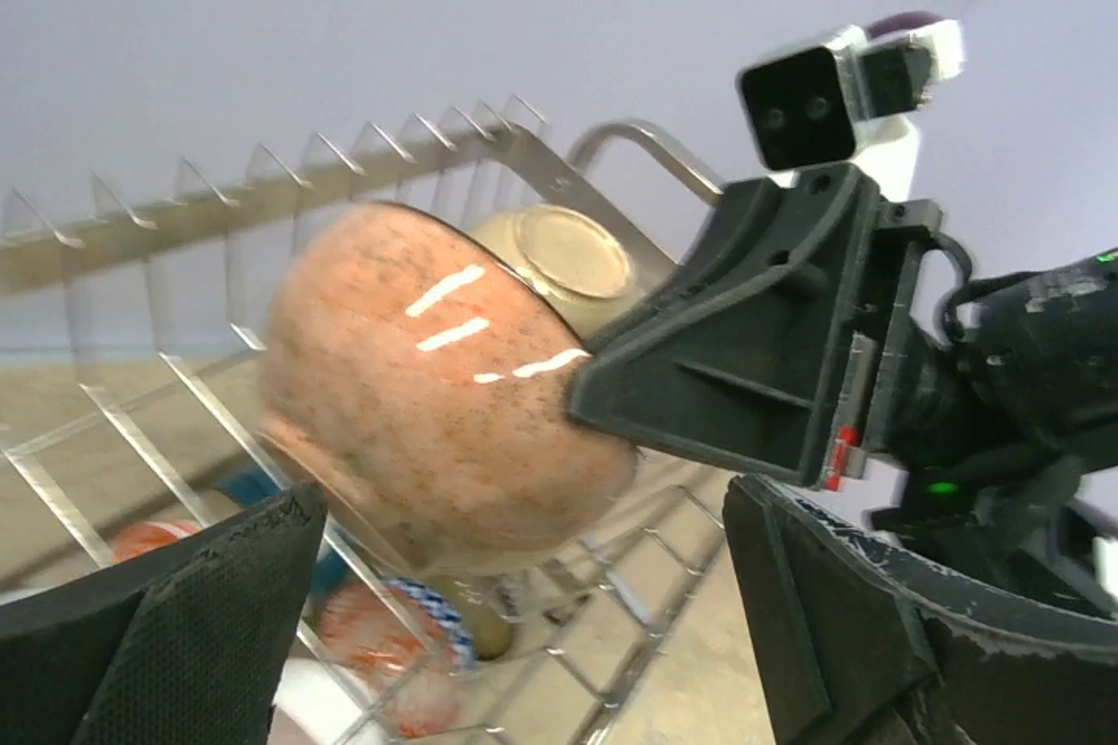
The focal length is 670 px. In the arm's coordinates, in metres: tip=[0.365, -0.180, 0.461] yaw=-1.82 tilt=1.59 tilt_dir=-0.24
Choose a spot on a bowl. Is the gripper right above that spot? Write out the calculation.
Bowl: pixel (421, 357)
Where the gripper would land: below the image
Error right in the image ≈ -0.030 m
Error up in the image ≈ 0.029 m
Image right, in the arm's axes = (cos(yaw), sin(yaw)) = (cos(-1.82), sin(-1.82)) = (-0.247, -0.969)
Image up, in the arm's axes = (-sin(yaw), cos(yaw)) = (0.969, -0.247)
Move = error right · image right + error up · image up = -0.030 · (-0.247, -0.969) + 0.029 · (0.969, -0.247) = (0.036, 0.022) m
New position = tip + move = (0.365, -0.180) + (0.036, 0.022) = (0.401, -0.158) m
Length of the move = √(0.036² + 0.022²) = 0.042 m
Lined up (within 0.02 m)? 0.042 ≥ 0.02, so no
